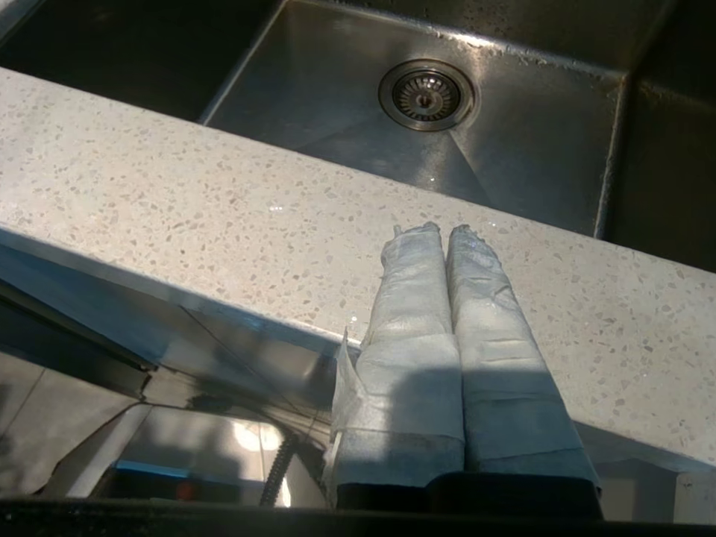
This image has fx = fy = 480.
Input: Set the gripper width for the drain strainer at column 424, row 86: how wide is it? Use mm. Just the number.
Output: 121
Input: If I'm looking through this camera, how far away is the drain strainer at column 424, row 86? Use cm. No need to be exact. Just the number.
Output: 63
